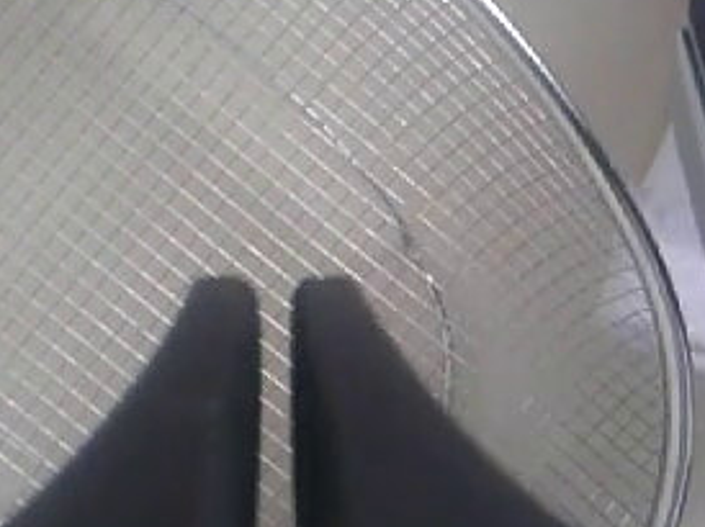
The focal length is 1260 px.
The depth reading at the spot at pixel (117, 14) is 344 mm.
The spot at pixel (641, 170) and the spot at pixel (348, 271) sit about 87 mm from each other.
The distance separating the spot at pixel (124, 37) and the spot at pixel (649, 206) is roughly 154 mm.
